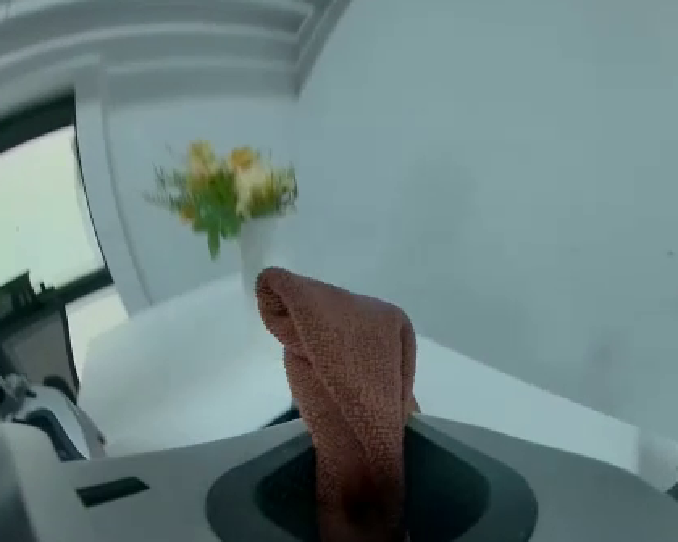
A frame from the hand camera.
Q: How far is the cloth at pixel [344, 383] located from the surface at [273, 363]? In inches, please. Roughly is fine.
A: Close to 15 in.
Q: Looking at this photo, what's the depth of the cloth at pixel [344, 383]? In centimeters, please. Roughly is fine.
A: 7 cm, roughly.
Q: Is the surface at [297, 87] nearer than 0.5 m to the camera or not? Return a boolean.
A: False
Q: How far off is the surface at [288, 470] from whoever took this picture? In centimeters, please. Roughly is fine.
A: Approximately 6 cm.
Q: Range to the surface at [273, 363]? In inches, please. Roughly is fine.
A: Approximately 16 in.
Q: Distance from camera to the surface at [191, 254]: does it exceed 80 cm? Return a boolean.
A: True
